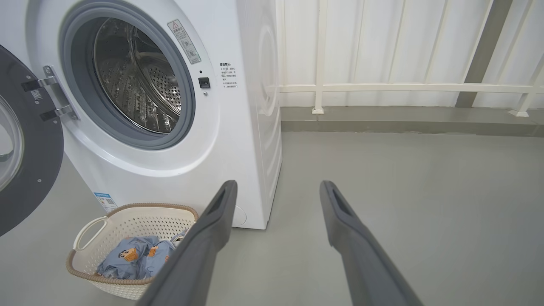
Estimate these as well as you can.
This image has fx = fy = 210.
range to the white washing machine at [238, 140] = 46.6 centimetres.
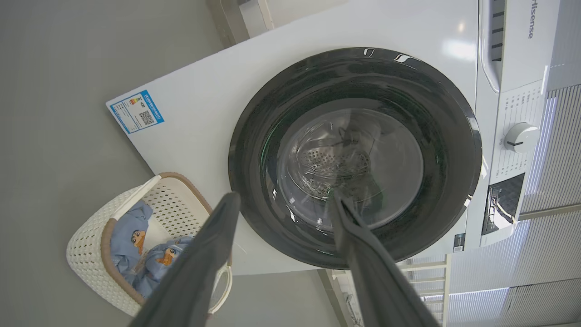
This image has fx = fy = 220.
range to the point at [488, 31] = 30.2 centimetres.
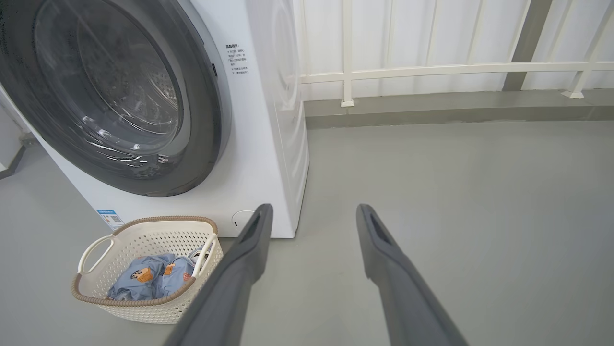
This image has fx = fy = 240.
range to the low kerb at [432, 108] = 110.3 centimetres.
